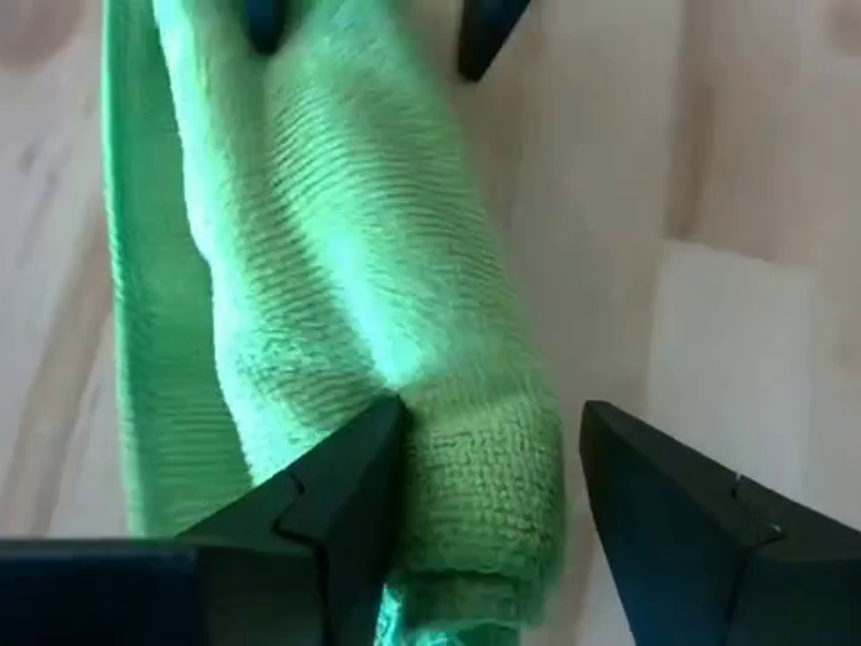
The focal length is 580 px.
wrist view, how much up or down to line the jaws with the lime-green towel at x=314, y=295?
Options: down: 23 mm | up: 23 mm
up: 23 mm

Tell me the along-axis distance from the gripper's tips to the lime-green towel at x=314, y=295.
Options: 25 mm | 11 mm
11 mm

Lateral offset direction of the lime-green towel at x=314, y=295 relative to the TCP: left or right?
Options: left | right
left

